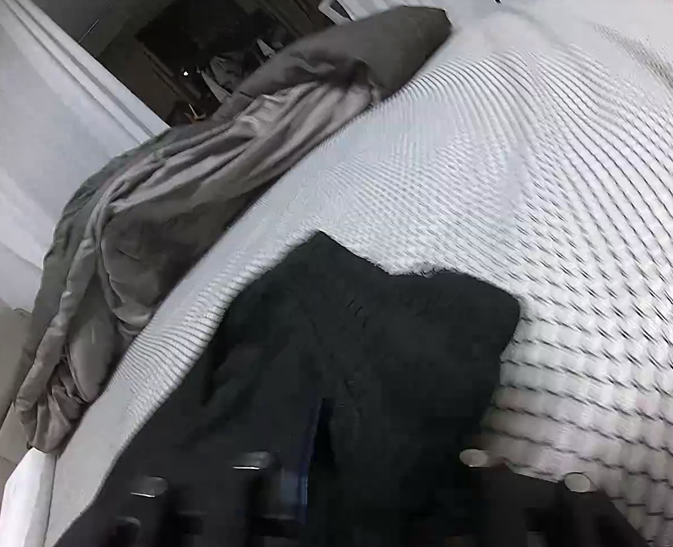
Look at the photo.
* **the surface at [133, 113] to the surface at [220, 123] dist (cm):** 118.4
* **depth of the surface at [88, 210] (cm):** 53.3
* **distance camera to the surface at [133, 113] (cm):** 138.0
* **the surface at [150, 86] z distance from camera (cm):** 260.5
